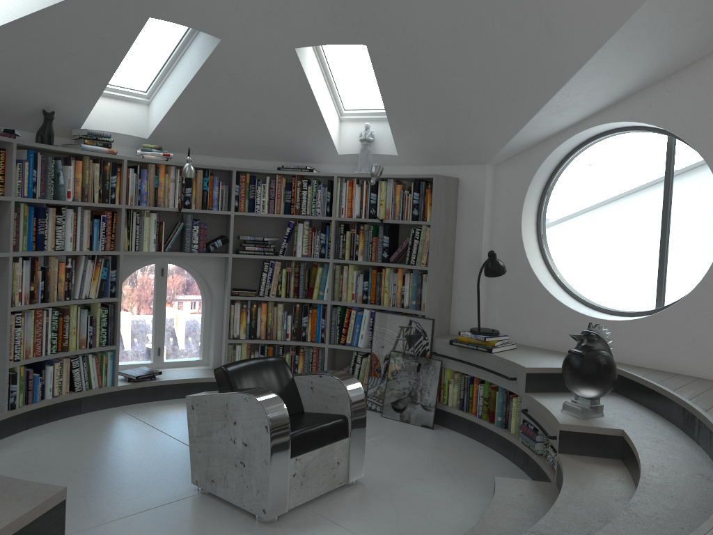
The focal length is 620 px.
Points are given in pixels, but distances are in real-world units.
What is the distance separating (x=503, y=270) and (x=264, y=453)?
2491mm

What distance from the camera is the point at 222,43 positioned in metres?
4.61

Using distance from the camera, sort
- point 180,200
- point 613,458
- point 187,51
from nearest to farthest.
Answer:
point 613,458, point 187,51, point 180,200

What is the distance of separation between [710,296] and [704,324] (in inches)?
7.7

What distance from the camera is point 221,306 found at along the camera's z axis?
585 centimetres

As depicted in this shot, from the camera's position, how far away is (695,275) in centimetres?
3701

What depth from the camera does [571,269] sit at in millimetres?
24278

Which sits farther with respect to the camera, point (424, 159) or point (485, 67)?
point (424, 159)

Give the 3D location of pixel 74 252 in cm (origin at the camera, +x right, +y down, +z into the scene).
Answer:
(-215, 3, 470)

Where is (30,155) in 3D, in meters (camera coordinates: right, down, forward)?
(-2.31, -0.66, 4.37)

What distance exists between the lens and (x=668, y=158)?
20413 mm

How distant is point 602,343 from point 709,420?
71 centimetres

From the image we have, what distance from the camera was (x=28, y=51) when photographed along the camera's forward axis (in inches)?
152

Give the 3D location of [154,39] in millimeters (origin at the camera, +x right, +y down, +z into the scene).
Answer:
(-5798, -6006, 17691)

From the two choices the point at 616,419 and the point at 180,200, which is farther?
the point at 180,200

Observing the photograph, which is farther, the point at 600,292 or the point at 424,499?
the point at 600,292

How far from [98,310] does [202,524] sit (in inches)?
93.2

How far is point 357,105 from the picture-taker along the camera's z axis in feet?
63.9

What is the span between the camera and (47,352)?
4595 mm

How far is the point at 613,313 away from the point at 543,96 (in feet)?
5.96

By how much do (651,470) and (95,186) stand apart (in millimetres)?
4230

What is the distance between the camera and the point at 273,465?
3213mm

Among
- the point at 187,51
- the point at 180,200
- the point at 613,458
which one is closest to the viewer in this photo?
the point at 613,458
